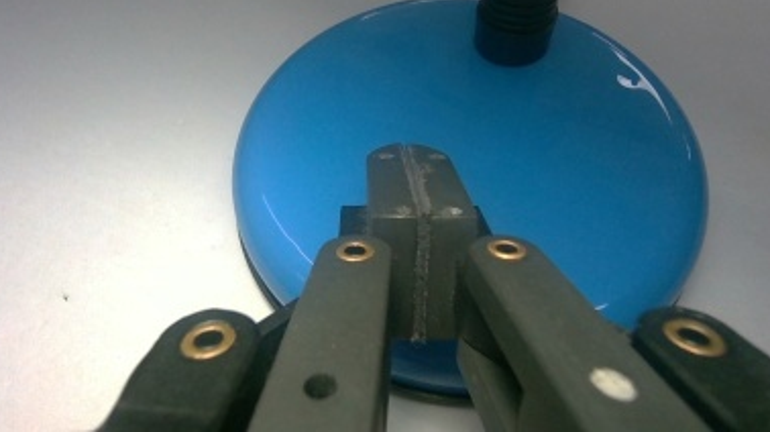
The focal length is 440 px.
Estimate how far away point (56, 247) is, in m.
0.14
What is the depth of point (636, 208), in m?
0.11
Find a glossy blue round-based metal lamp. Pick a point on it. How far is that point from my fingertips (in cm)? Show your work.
Where the fingertips would meet: at (407, 213), depth ≈ 11.2 cm
Glossy blue round-based metal lamp: at (481, 78), depth ≈ 13.9 cm
Forward = object depth - fingertip depth = 13.9 - 11.2 = 2.7 cm
Right of the fingertips ≈ 2.6 cm
Down from the fingertips ≈ -4.1 cm
Straight-line distance = √(forward² + right² + down²) = √(2.7² + 2.6² + (-4.1)²) = 5.6 cm
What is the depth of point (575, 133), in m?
0.13
